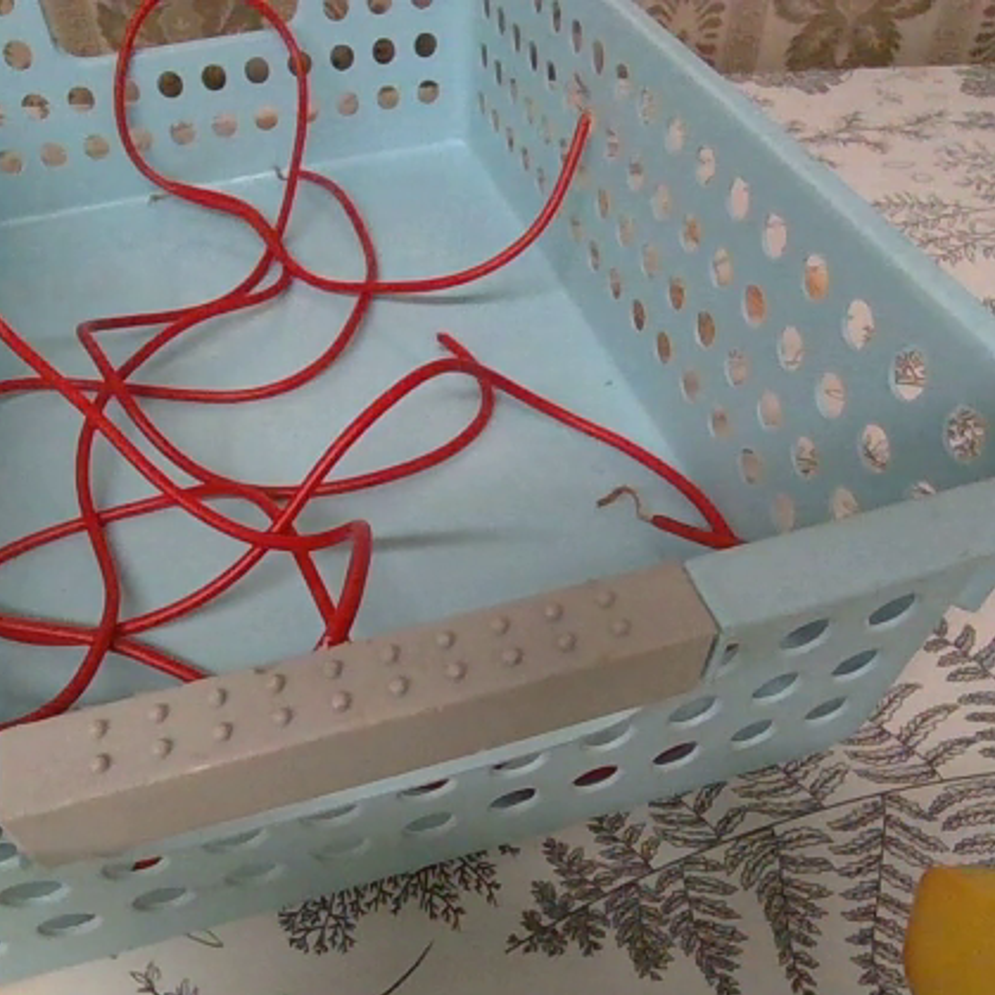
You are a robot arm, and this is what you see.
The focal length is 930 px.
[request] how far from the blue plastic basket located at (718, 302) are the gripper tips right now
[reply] 156 millimetres.
